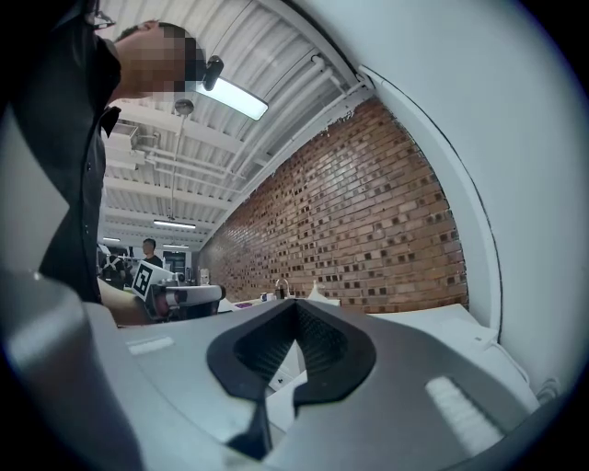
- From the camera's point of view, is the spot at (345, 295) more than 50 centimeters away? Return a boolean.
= true
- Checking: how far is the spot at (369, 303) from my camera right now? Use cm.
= 80.6
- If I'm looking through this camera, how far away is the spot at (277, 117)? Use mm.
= 1251
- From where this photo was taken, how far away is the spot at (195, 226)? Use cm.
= 356.9
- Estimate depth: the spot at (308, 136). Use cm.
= 139.0
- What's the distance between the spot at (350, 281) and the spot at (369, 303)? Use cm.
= 19.6
